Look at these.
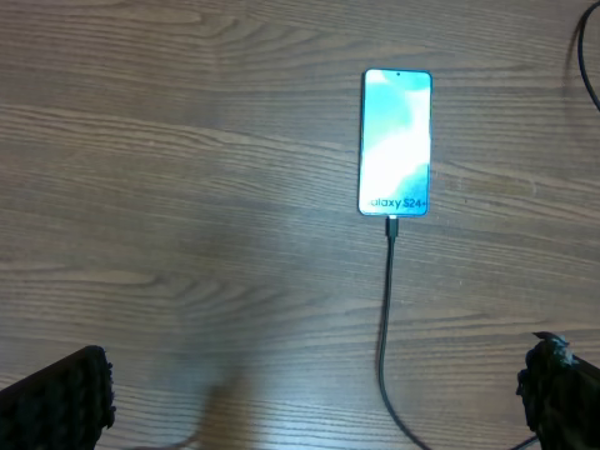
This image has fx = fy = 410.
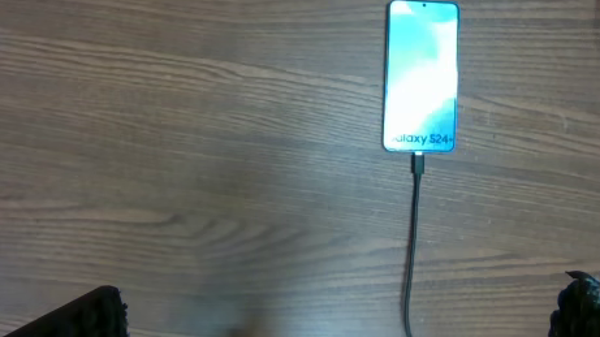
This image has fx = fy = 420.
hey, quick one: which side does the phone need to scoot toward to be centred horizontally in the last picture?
left
